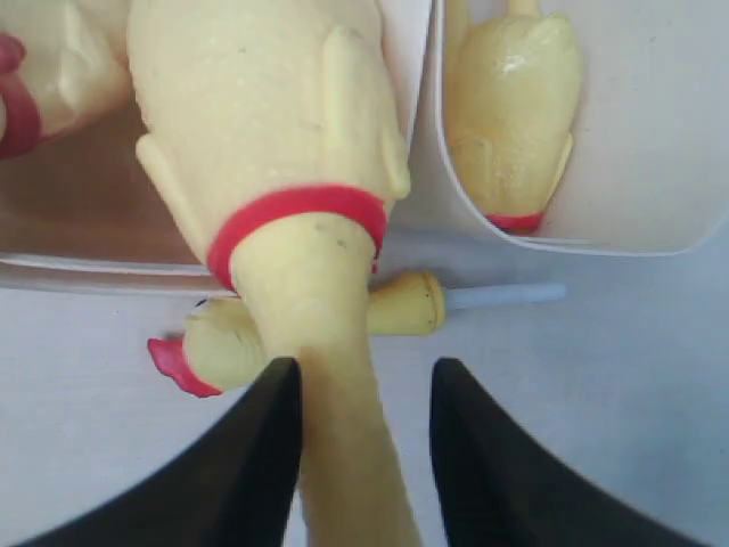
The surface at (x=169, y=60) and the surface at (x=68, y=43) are 3.1 centimeters apart.
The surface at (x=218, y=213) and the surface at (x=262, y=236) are 1.8 centimeters apart.
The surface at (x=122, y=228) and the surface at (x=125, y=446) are 11.6 centimeters apart.
